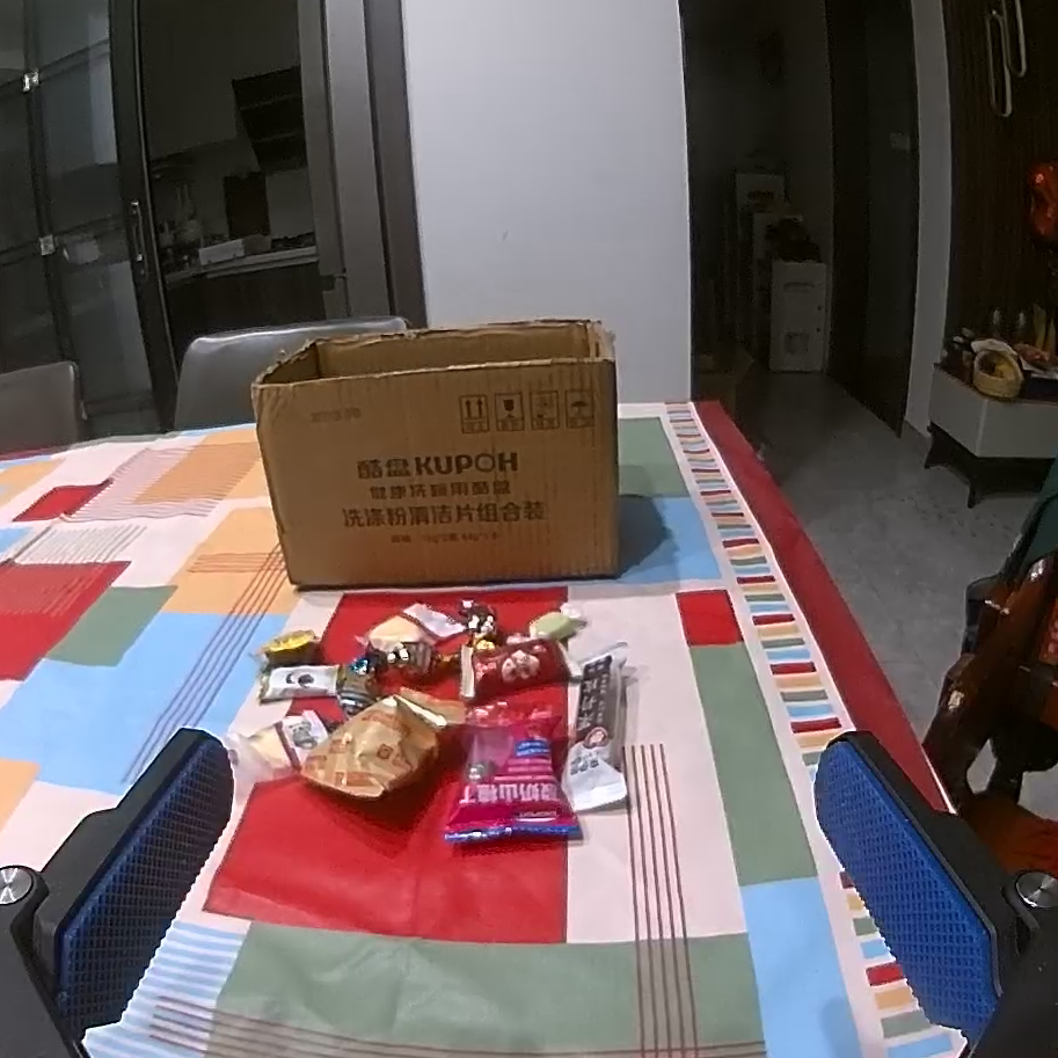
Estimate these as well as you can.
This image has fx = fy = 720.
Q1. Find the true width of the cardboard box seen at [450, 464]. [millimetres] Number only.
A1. 230

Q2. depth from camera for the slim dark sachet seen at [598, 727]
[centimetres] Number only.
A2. 33.2

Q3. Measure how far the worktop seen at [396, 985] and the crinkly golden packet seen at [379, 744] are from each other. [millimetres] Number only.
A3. 112

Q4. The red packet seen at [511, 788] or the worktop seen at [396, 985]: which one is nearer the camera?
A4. worktop

